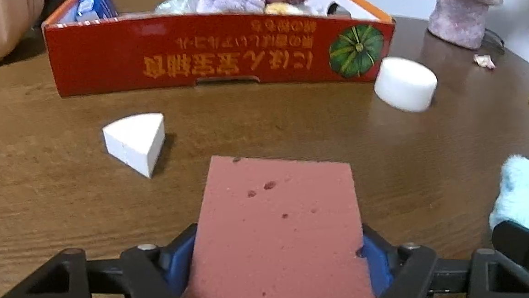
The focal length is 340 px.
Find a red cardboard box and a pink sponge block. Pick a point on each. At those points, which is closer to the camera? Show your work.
Red cardboard box: at (217, 63), depth ≈ 29.0 cm
Pink sponge block: at (279, 231), depth ≈ 13.3 cm
Compare the depths: 13.3 < 29.0
Closer: pink sponge block
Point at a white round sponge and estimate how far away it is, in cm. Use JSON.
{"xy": [406, 83], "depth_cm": 30.0}
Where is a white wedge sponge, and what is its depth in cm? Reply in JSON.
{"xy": [135, 136], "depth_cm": 20.5}
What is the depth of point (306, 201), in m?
0.146
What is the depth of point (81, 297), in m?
0.067
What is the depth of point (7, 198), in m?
0.171
